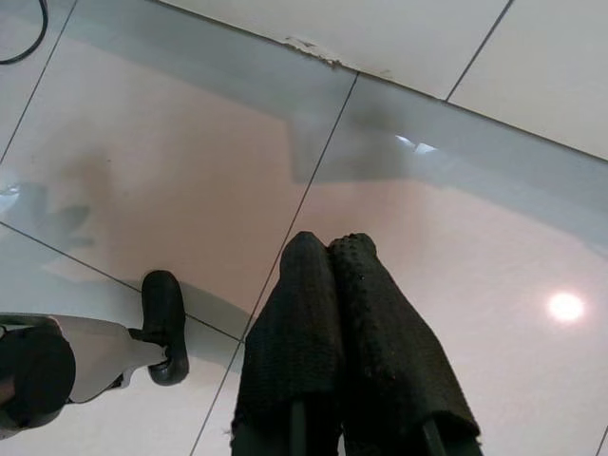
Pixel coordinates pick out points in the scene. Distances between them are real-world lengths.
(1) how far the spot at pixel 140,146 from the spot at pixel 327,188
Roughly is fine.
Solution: 36 centimeters
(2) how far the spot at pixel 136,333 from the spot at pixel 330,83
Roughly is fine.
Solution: 51 centimeters
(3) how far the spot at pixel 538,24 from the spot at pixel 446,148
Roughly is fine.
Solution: 27 centimeters
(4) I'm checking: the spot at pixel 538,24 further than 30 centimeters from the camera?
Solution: yes
